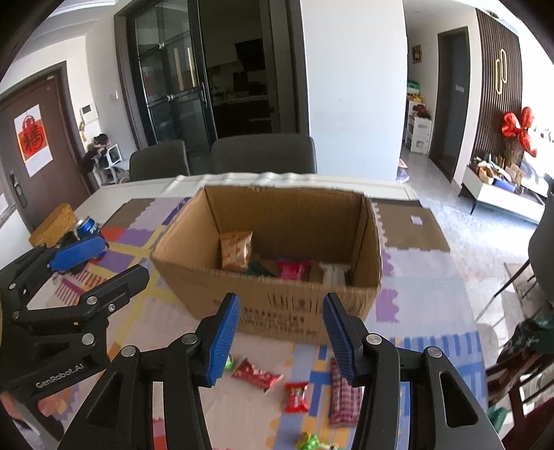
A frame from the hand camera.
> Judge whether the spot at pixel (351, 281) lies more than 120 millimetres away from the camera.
Yes.
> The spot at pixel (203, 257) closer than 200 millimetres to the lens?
No.
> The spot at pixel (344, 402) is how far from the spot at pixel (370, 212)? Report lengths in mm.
About 225 millimetres.
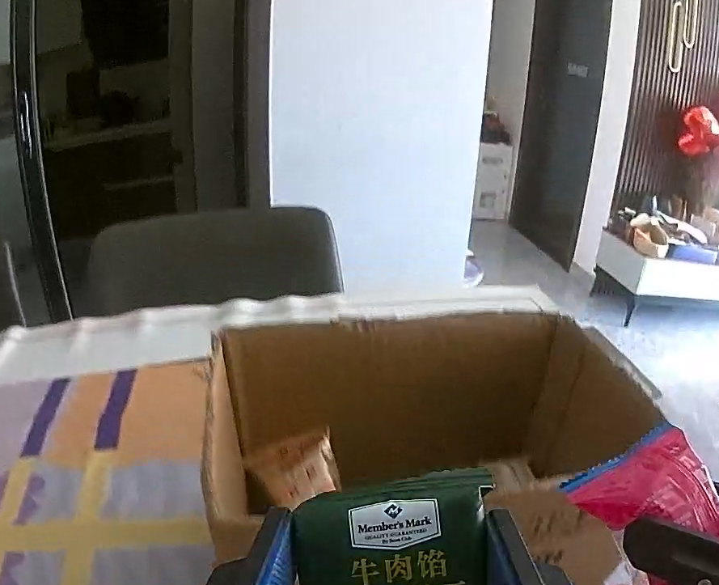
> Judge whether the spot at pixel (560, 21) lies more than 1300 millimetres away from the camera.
Yes.
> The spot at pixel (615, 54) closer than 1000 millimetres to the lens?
No.
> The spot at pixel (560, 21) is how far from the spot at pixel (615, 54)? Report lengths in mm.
About 949 millimetres.
